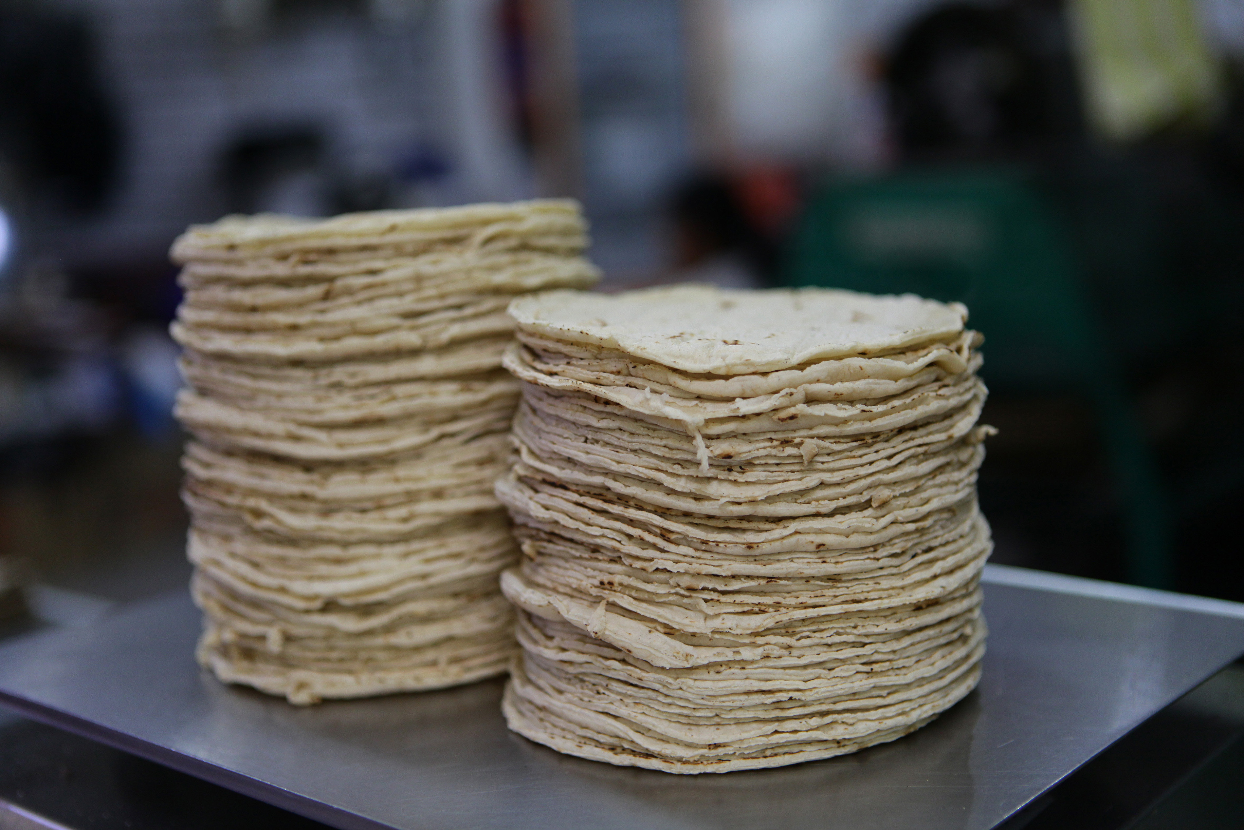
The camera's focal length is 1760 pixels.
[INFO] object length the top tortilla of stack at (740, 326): 142 millimetres
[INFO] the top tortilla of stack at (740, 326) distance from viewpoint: 561 millimetres
